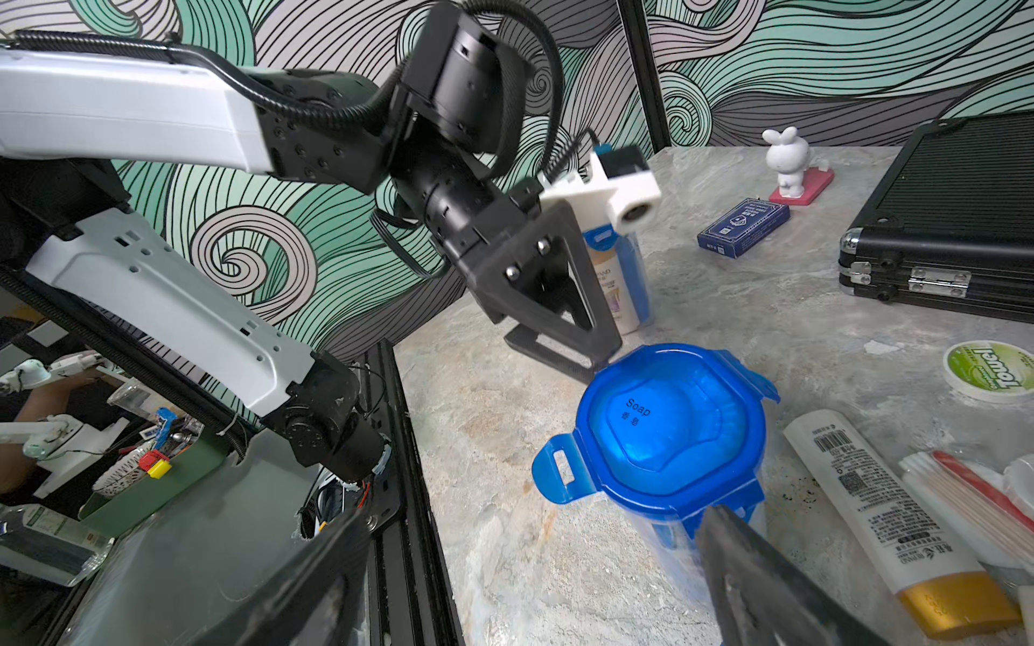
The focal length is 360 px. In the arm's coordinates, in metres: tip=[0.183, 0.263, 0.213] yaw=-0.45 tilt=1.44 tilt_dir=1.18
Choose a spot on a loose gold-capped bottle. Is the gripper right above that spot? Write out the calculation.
Loose gold-capped bottle: at (873, 513)
Spot straight below the gripper: below the picture
Offset right in the picture ~ 0.142 m
Offset up in the picture ~ 0.066 m
Picture right, in the arm's axes = (cos(yaw), sin(yaw)) = (cos(-0.45), sin(-0.45)) = (0.900, -0.435)
Picture up, in the arm's axes = (-sin(yaw), cos(yaw)) = (0.435, 0.900)
Move = offset right * picture right + offset up * picture up = 0.142 * (0.900, -0.435) + 0.066 * (0.435, 0.900) = (0.157, -0.002) m
New position = tip + move = (0.183, 0.263) + (0.157, -0.002) = (0.340, 0.261) m
Length of the move = sqrt(0.157**2 + (-0.002)**2) = 0.157 m
Lined up (within 0.02 m)? 0.157 >= 0.02, so no
